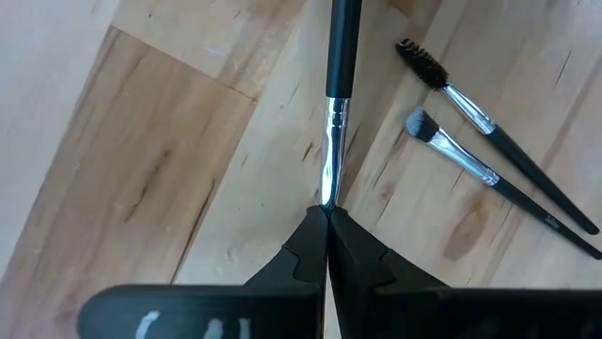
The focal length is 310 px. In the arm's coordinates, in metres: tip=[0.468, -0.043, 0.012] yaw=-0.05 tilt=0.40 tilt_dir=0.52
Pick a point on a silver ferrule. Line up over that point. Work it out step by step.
Silver ferrule: pixel (328, 189)
Going straight down, the gripper lands at: (327, 223)
Offset right in the image ≈ -0.002 m
Offset up in the image ≈ 0.014 m
Image right, in the arm's axes = (cos(yaw), sin(yaw)) = (cos(-0.05), sin(-0.05)) = (0.999, -0.050)
Image up, in the arm's axes = (-sin(yaw), cos(yaw)) = (0.050, 0.999)
Move = offset right × image right + offset up × image up = -0.002 × (0.999, -0.050) + 0.014 × (0.050, 0.999) = (-0.001, 0.014) m
Goal = tip + move = (0.468, -0.043) + (-0.001, 0.014) = (0.467, -0.029) m
Length of the move = √((-0.001)² + 0.014²) = 0.014 m
Already lined up (within 0.02 m)? 0.014 < 0.02, so yes
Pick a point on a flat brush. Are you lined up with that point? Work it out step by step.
Flat brush: pixel (470, 164)
Going straight down, the gripper lands at: (327, 223)
Offset right in the image ≈ 0.061 m
Offset up in the image ≈ 0.020 m
Image right, in the arm's axes = (cos(yaw), sin(yaw)) = (cos(-0.05), sin(-0.05)) = (0.999, -0.050)
Image up, in the arm's axes = (-sin(yaw), cos(yaw)) = (0.050, 0.999)
Move = offset right × image right + offset up × image up = 0.061 × (0.999, -0.050) + 0.020 × (0.050, 0.999) = (0.062, 0.017) m
Goal = tip + move = (0.468, -0.043) + (0.062, 0.017) = (0.530, -0.026) m
Length of the move = √(0.062² + 0.017²) = 0.064 m
Lined up (within 0.02 m)? 0.064 ≥ 0.02, so no
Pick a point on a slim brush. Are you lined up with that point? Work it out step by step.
Slim brush: pixel (338, 56)
Going straight down, the gripper lands at: (327, 223)
Offset right in the image ≈ -0.003 m
Offset up in the image ≈ 0.056 m
Image right, in the arm's axes = (cos(yaw), sin(yaw)) = (cos(-0.05), sin(-0.05)) = (0.999, -0.050)
Image up, in the arm's axes = (-sin(yaw), cos(yaw)) = (0.050, 0.999)
Move = offset right × image right + offset up × image up = -0.003 × (0.999, -0.050) + 0.056 × (0.050, 0.999) = (0.000, 0.056) m
Goal = tip + move = (0.468, -0.043) + (0.000, 0.056) = (0.468, 0.013) m
Length of the move = √(0.000² + 0.056²) = 0.056 m
Lined up (within 0.02 m)? 0.056 ≥ 0.02, so no
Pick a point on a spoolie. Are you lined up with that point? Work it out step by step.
Spoolie: pixel (441, 79)
Going straight down, the gripper lands at: (327, 223)
Offset right in the image ≈ 0.039 m
Offset up in the image ≈ 0.052 m
Image right, in the arm's axes = (cos(yaw), sin(yaw)) = (cos(-0.05), sin(-0.05)) = (0.999, -0.050)
Image up, in the arm's axes = (-sin(yaw), cos(yaw)) = (0.050, 0.999)
Move = offset right × image right + offset up × image up = 0.039 × (0.999, -0.050) + 0.052 × (0.050, 0.999) = (0.042, 0.050) m
Goal = tip + move = (0.468, -0.043) + (0.042, 0.050) = (0.510, 0.007) m
Length of the move = √(0.042² + 0.050²) = 0.065 m
Lined up (within 0.02 m)? 0.065 ≥ 0.02, so no
